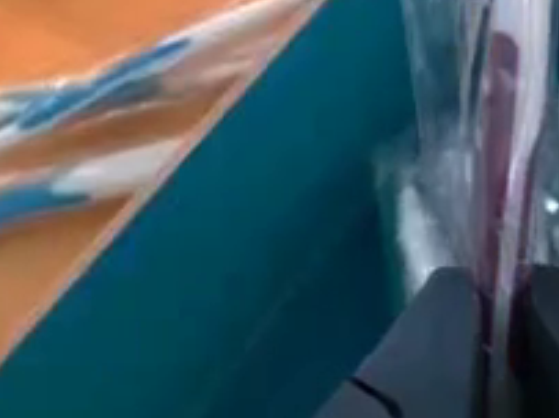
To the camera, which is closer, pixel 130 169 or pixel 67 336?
pixel 67 336

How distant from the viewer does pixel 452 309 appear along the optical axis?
0.089 meters

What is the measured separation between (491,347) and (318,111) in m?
0.146

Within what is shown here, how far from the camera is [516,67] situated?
13.0 centimetres

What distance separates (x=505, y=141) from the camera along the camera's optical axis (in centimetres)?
12.6

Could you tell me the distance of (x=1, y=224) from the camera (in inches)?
11.57

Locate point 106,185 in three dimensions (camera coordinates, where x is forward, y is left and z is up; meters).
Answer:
(0.285, 0.052, 0.008)

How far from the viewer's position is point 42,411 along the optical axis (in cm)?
20.3

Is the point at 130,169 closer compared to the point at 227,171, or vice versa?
the point at 227,171

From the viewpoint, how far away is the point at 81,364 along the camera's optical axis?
0.206m

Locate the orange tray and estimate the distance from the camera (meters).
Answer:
[78,64], 0.327 meters

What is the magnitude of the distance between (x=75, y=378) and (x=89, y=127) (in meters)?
0.114

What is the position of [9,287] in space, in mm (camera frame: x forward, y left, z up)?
(284, 79, -23)

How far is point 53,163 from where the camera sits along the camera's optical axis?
0.296m

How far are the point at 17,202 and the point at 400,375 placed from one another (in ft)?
0.767

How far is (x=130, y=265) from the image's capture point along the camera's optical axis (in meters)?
0.206

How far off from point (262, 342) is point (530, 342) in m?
0.167
